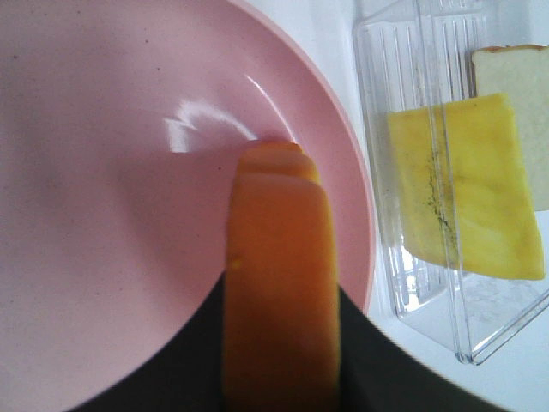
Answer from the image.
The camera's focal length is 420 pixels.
- I'd like the distance from the camera to the surface at [19, 153].
- Close to 14.0 centimeters.
- Distance between the surface at [117, 109] and the surface at [156, 205] please
- 3.9 centimeters
- Am I right that the surface at [188, 317] is closer to the camera than the surface at [40, 23], or not? Yes or no?
- No.
- Guess how far the surface at [117, 109] is from the lens.
- That's 15.6 centimeters.
- If I'm looking through this camera, how far away is the surface at [66, 197]?
- The depth is 14.8 centimeters.
- Say the depth of the surface at [156, 205].
- Close to 16.6 centimeters.
